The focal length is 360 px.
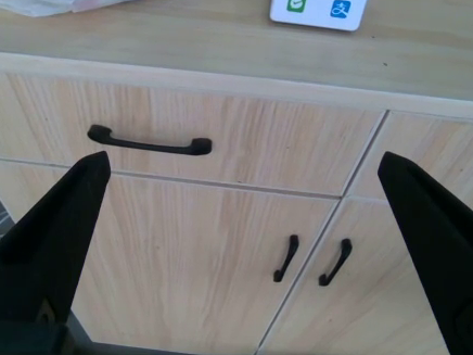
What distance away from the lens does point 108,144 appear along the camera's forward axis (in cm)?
38.9

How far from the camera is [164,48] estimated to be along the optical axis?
338 mm

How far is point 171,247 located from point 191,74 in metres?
0.307

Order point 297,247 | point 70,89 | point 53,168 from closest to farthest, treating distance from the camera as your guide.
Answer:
point 70,89, point 53,168, point 297,247

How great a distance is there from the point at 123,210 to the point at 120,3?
250 millimetres

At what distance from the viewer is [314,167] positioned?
0.393m

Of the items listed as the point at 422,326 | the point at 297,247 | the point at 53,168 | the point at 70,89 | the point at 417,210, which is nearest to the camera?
the point at 417,210

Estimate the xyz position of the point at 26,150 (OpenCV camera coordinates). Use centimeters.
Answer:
(-23.8, -3.1, 40.6)

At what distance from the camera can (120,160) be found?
0.406 m

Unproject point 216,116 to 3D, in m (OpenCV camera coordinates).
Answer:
(-0.019, -0.057, 0.348)

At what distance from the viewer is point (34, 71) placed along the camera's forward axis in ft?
1.052

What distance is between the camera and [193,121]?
0.353 meters

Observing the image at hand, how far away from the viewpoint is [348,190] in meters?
0.418

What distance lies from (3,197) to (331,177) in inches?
16.79

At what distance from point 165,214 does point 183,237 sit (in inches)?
2.28

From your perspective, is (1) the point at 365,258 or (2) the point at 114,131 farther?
(1) the point at 365,258

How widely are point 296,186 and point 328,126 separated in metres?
0.092

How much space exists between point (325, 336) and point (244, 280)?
29.9 cm

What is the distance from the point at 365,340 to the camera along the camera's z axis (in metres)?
0.789

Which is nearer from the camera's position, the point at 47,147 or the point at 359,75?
the point at 359,75

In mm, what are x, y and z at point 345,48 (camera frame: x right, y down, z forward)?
(108, -128, 367)

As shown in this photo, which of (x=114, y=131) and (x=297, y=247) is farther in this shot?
(x=297, y=247)

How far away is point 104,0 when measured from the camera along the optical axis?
368 millimetres
